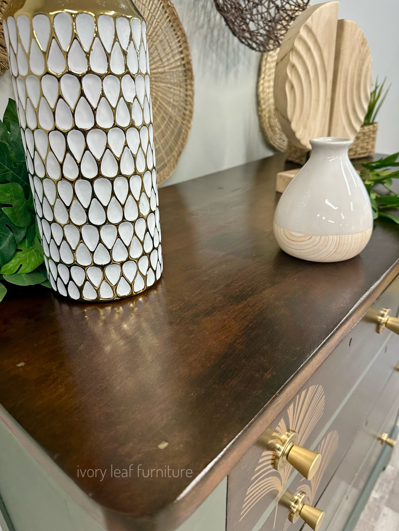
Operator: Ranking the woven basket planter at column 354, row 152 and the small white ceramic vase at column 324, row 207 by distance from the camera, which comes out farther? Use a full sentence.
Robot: Out of the woven basket planter at column 354, row 152 and the small white ceramic vase at column 324, row 207, the one further from the camera is the woven basket planter.
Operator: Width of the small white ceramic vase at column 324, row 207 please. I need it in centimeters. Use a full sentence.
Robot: Measured across, the small white ceramic vase at column 324, row 207 comes to 10.3 cm.
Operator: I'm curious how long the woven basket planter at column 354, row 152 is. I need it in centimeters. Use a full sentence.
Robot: In the real world, the longest dimension of the woven basket planter at column 354, row 152 is about 17.1 cm.
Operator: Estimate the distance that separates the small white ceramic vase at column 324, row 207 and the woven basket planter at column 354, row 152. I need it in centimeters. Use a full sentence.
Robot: The segment joining the small white ceramic vase at column 324, row 207 and the woven basket planter at column 354, row 152 has a length of 46.9 cm.
